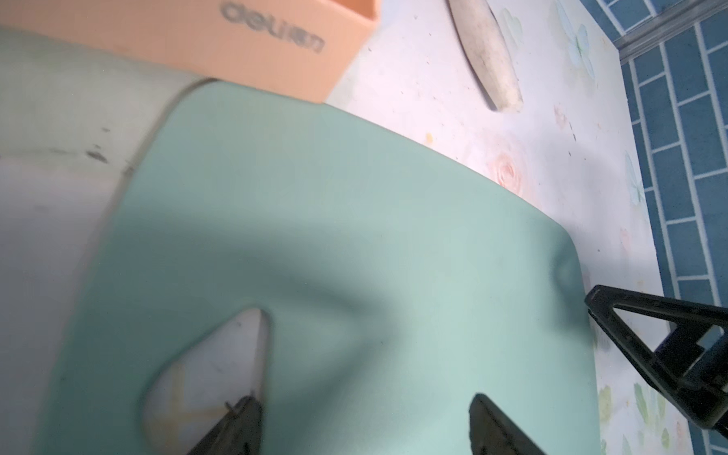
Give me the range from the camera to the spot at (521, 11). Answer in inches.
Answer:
roughly 11.1 inches
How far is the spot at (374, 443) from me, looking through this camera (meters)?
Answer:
roughly 0.107 meters
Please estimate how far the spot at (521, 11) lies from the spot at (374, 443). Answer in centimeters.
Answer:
roughly 37.0 centimeters
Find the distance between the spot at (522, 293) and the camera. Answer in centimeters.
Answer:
roughly 18.6 centimeters
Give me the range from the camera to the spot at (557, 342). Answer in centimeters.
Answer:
roughly 20.4 centimeters
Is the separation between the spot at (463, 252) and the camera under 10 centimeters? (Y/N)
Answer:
N
